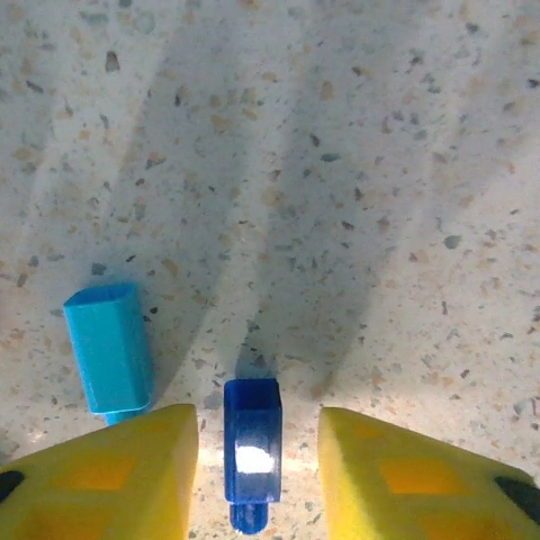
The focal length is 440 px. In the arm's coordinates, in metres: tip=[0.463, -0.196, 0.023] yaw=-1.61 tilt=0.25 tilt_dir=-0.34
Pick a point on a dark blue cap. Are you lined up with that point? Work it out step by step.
Dark blue cap: at (252, 444)
Spot straight below the gripper: (256, 430)
Error right in the image ≈ -0.001 m
Error up in the image ≈ 0.000 m
Image right, in the arm's axes = (cos(yaw), sin(yaw)) = (cos(-1.61), sin(-1.61)) = (-0.039, -0.999)
Image up, in the arm's axes = (-sin(yaw), cos(yaw)) = (0.999, -0.039)
Move = error right · image right + error up · image up = -0.001 · (-0.039, -0.999) + 0.000 · (0.999, -0.039) = (0.000, 0.001) m
Target = tip + move = (0.463, -0.196) + (0.000, 0.001) = (0.463, -0.195) m
Distance to move = √(0.000² + 0.001²) = 0.001 m
Lined up (within 0.02 m)? 0.001 < 0.02, so yes
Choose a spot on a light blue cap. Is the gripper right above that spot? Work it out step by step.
Light blue cap: at (108, 349)
Spot straight below the gripper: (256, 430)
Error right in the image ≈ -0.029 m
Error up in the image ≈ 0.020 m
Image right, in the arm's axes = (cos(yaw), sin(yaw)) = (cos(-1.61), sin(-1.61)) = (-0.039, -0.999)
Image up, in the arm's axes = (-sin(yaw), cos(yaw)) = (0.999, -0.039)
Move = error right · image right + error up · image up = -0.029 · (-0.039, -0.999) + 0.020 · (0.999, -0.039) = (0.021, 0.028) m
Target = tip + move = (0.463, -0.196) + (0.021, 0.028) = (0.484, -0.168) m
Distance to move = √(0.021² + 0.028²) = 0.035 m
Lined up (within 0.02 m)? 0.035 ≥ 0.02, so no
